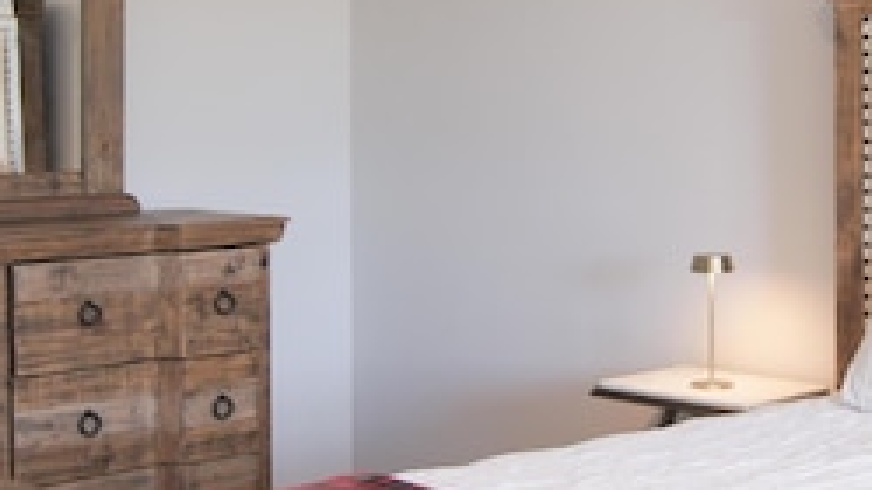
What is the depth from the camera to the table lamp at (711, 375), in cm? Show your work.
Edges: (711, 250), (711, 391)
Physical size across the view ≈ 32.4 cm
Size in pixels = 391 - 250 = 141 px
Focal length ≈ 1900 px
Depth = focal length × physical size / size in pixels = 1900 × 32.4 / 141 = 436.6 cm
